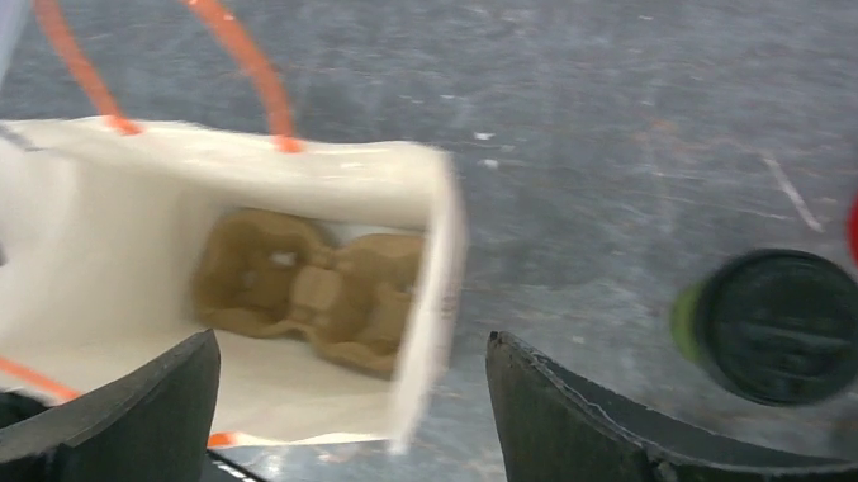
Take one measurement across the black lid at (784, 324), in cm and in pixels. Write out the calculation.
Actual span ≈ 8.6 cm
Endpoints: (784, 250), (784, 405)
Span in the image = 405 − 250 = 155 px
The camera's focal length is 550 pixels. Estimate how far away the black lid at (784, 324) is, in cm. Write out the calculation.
Distance = focal length × actual span ÷ span in the image = 550 × 8.6 ÷ 155 = 30.5 cm
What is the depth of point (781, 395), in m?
0.299
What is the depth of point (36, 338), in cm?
29.5
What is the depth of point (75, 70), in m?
0.559
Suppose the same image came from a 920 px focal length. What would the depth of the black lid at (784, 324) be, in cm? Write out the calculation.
Distance = focal length × actual span ÷ span in the image = 920 × 8.6 ÷ 155 = 51.0 cm
